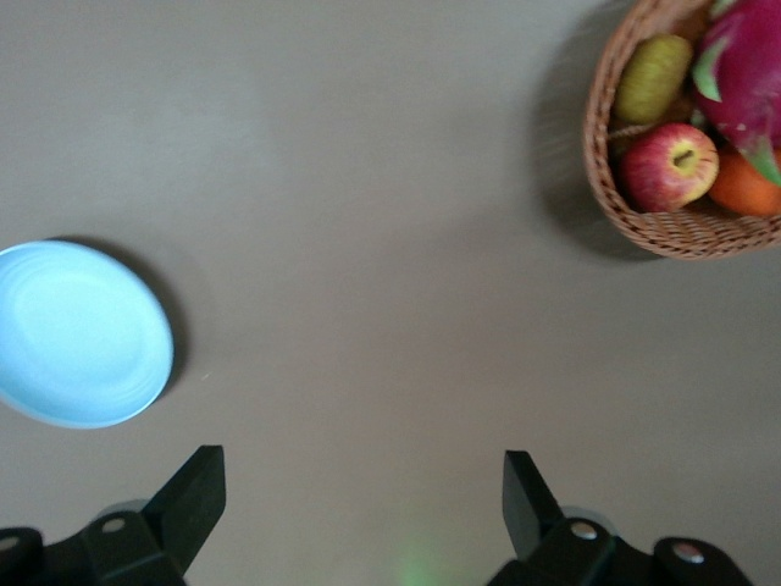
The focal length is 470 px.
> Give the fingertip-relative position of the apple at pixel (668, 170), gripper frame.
23.1 cm to the right / 14.6 cm up / 22.8 cm forward
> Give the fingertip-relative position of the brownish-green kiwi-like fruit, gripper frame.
21.3 cm to the right / 22.2 cm up / 21.8 cm forward
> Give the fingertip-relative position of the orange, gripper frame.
30.5 cm to the right / 13.3 cm up / 24.7 cm forward
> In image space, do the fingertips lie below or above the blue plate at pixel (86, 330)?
below
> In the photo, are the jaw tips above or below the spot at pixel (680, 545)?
above
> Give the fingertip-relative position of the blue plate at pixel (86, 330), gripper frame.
30.5 cm to the left / 0.2 cm up / 31.5 cm forward
